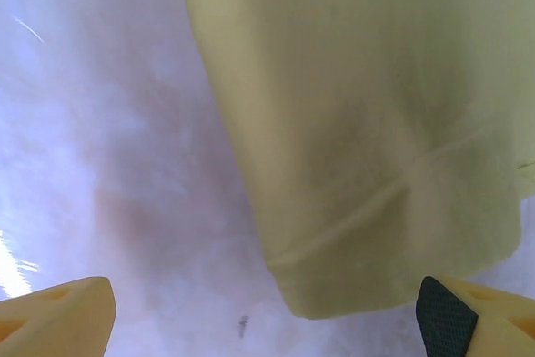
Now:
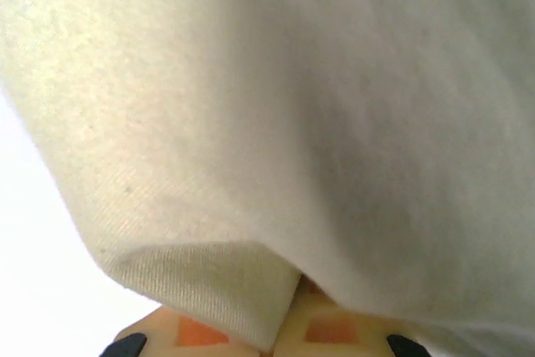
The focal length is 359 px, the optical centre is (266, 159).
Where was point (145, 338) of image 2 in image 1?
on the gripper
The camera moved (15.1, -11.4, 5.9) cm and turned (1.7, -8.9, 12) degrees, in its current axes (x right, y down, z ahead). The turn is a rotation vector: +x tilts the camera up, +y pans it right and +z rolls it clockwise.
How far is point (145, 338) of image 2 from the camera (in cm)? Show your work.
Same point in image 1: it moves with the camera, so can't triangulate
Estimated depth ≈ 6.3 cm
